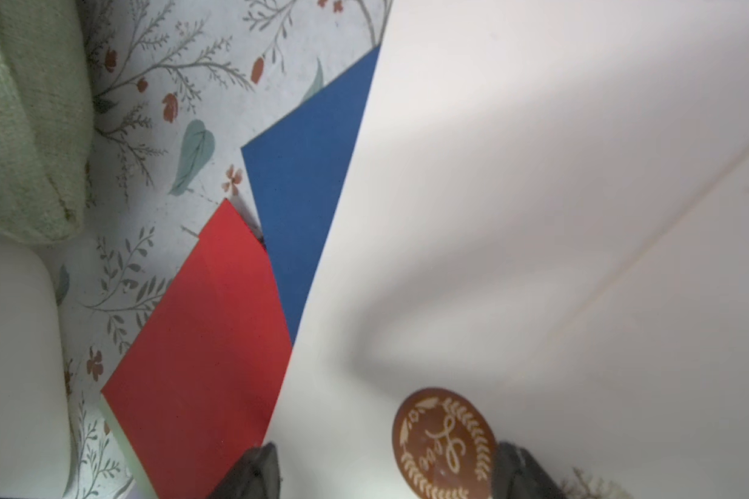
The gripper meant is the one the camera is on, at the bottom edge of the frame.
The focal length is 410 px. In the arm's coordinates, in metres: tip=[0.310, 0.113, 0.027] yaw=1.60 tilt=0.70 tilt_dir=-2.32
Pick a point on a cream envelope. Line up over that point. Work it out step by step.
Cream envelope: pixel (654, 180)
Where the gripper would land: (416, 448)
Gap right in the picture ~ 0.053 m
Gap up in the picture ~ 0.063 m
Picture right, in the arm's axes = (cos(yaw), sin(yaw)) = (cos(1.60), sin(1.60)) = (-0.029, 1.000)
Picture up, in the arm's axes = (-sin(yaw), cos(yaw)) = (-1.000, -0.029)
Move = gap right * picture right + gap up * picture up = 0.053 * (-0.029, 1.000) + 0.063 * (-1.000, -0.029) = (-0.065, 0.051) m
Goal = tip + move = (0.310, 0.113) + (-0.065, 0.051) = (0.245, 0.164) m
Distance to move = sqrt((-0.065)**2 + 0.051**2) = 0.083 m
Lined up before moving (within 0.02 m)? 0.083 >= 0.02, so no
